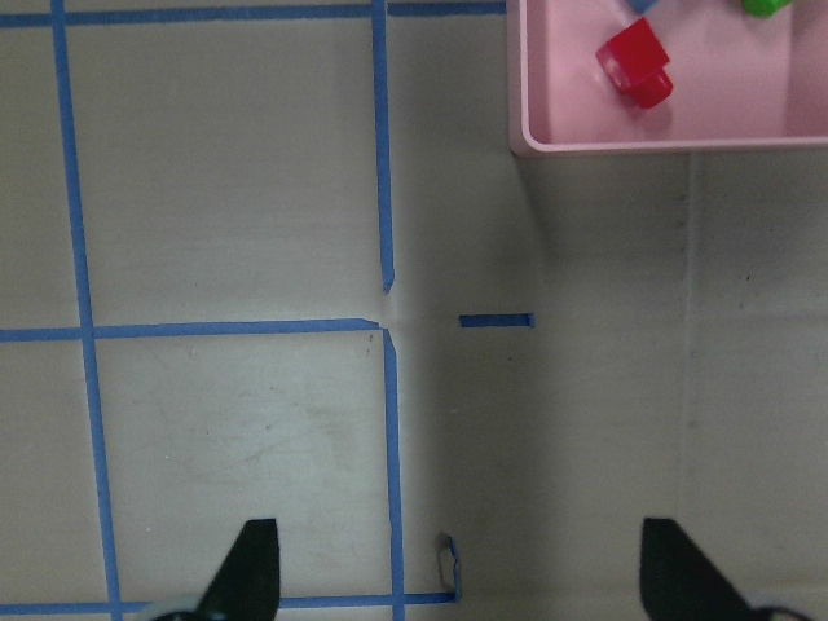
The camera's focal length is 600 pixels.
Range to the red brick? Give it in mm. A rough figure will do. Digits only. 423
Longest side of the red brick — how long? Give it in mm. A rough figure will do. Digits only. 59
